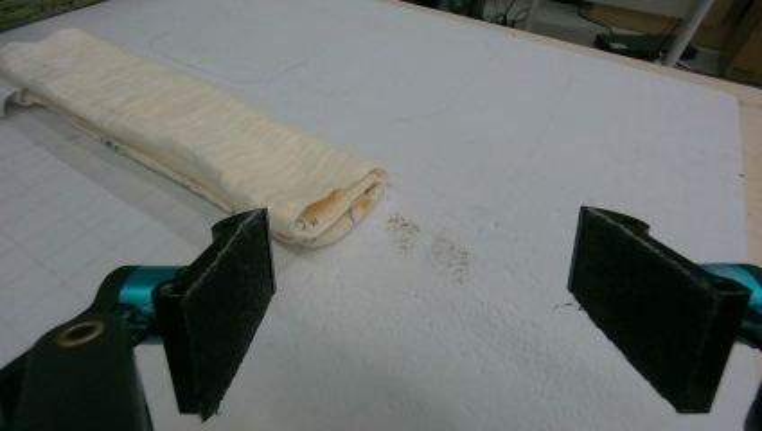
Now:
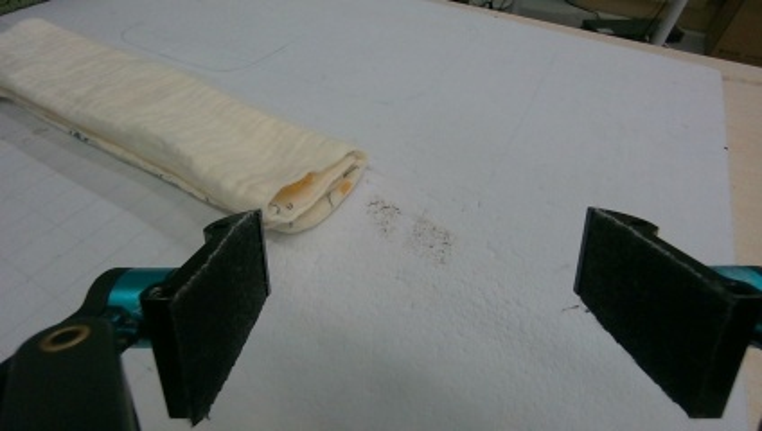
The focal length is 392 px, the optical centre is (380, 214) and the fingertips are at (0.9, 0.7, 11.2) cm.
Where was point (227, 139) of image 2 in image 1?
[254, 153]
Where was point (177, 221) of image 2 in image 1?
[202, 231]
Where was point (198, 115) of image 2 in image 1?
[226, 129]
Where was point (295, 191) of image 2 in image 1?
[320, 207]
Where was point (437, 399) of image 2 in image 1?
[454, 417]
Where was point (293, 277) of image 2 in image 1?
[316, 291]
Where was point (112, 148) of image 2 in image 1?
[142, 157]
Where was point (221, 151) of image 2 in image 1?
[249, 166]
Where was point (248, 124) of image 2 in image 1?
[274, 139]
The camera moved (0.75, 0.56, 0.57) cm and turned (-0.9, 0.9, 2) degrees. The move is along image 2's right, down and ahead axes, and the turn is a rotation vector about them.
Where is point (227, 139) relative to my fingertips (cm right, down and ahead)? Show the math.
Match in image 1: (254, 153)
Lens distortion: small
Without the rotation = (254, 153) rotated by (0.9, -0.9, -2) degrees = (245, 151)
Disparity in x = 245 - 227 = 18 px
Pixels from centre = 245 - 380 = -135 px
Depth = (focal length × move right - pixels from centre × move ahead) / disparity = (392 × 0.75 - (-135) × 0.57) / 18 = (294 - (-76.95)) / 18 = 370.95 / 18 = 20.6 cm
Right of the camera = (x - centre x) × depth / focal length = (227 - 380) × 20.6 / 392 = -8.0 cm
Down from the camera = (y - centre y) × depth / focal length = (139 - 214) × 20.6 / 392 = -3.9 cm
Offset = (right, down, depth) - fingertips = (-8.0, -3.9, 20.6) - (0.9, 0.7, 11.2) = (-8.9, -4.6, 9.4) cm
Is that point where the fingertips would close? no
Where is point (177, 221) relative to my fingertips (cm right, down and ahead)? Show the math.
Match in image 1: (202, 231)
Lens distortion: small, but the shift is too small to rely on once the turn is undone
Depth by eye ≈ 19.3 cm
Right of the camera = (x - centre x) × depth / focal length = (177 - 380) × 19.3 / 392 = -10.0 cm
Down from the camera = (y - centre y) × depth / focal length = (221 - 214) × 19.3 / 392 = 0.3 cm
Offset = (right, down, depth) - fingertips = (-10.0, 0.3, 19.3) - (0.9, 0.7, 11.2) = (-10.9, -0.4, 8.1) cm
Is that point where the fingertips would close? no
